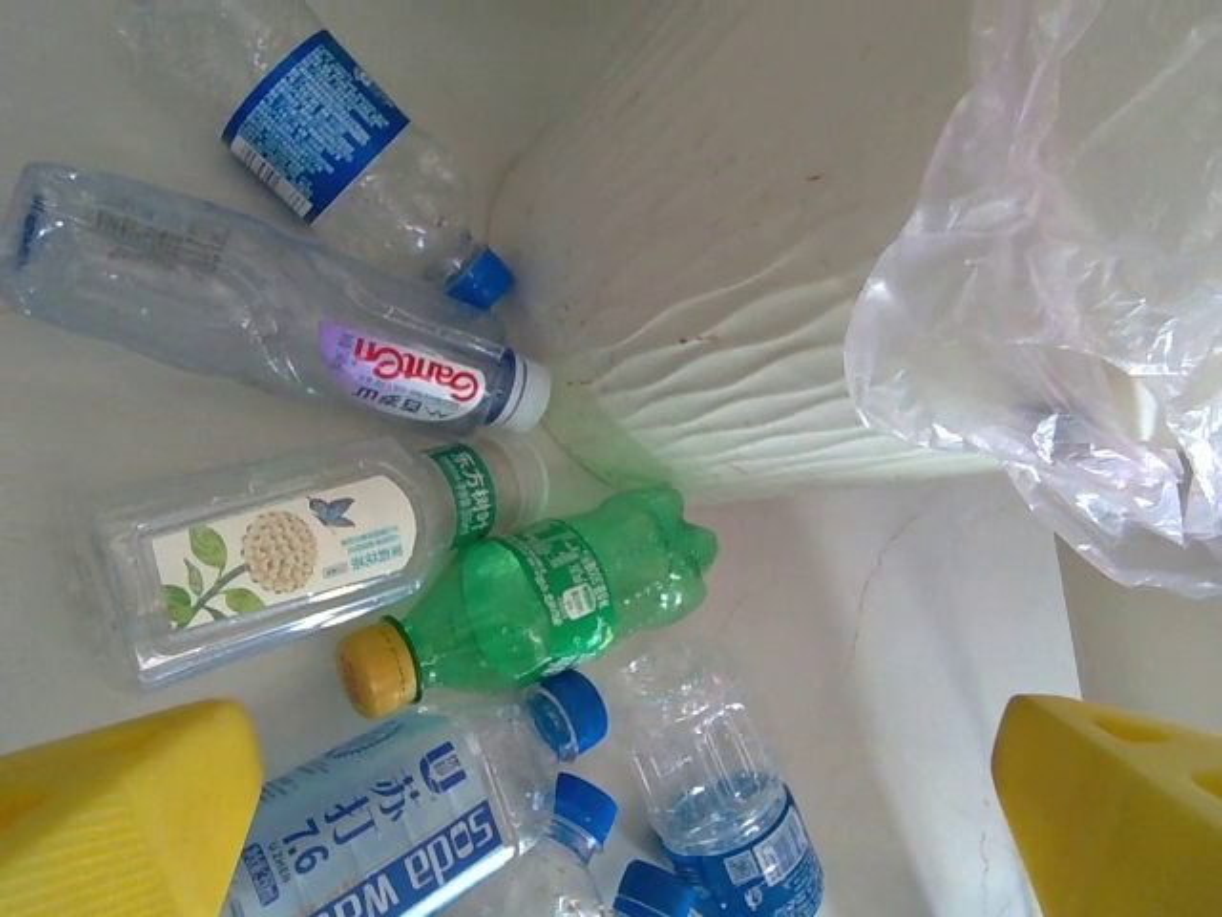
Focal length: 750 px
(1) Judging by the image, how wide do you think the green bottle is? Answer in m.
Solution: 0.053
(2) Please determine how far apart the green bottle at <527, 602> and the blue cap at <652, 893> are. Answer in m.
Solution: 0.137
